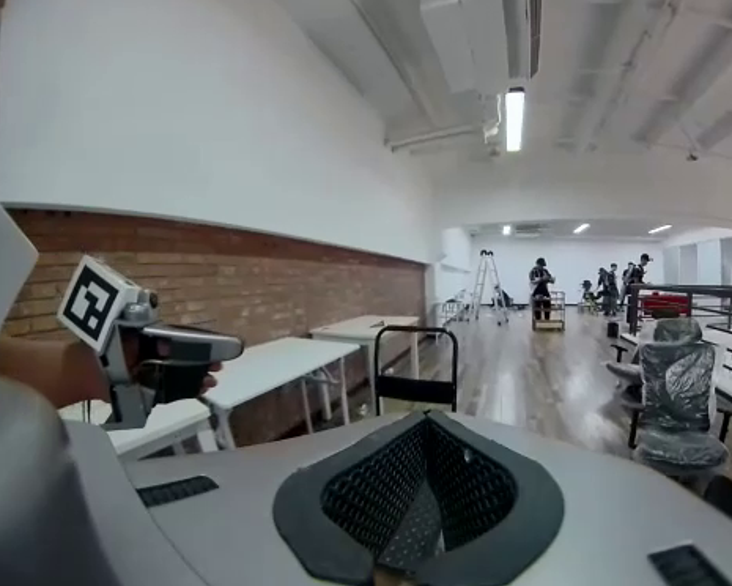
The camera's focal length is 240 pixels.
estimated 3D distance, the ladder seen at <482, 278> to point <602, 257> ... 3.18 m
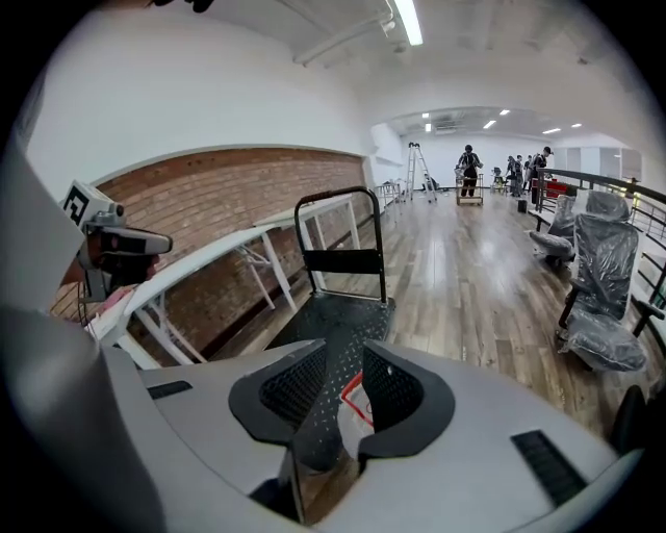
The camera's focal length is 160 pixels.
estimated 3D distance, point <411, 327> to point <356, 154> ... 2.97 m
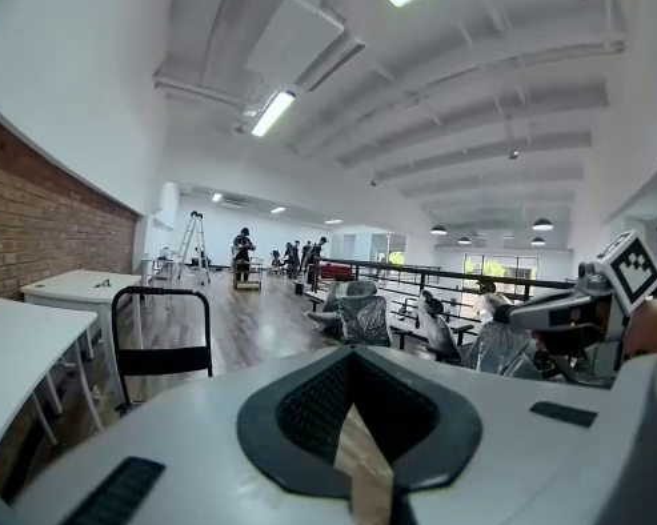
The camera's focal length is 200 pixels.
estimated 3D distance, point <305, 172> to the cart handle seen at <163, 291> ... 4.21 m
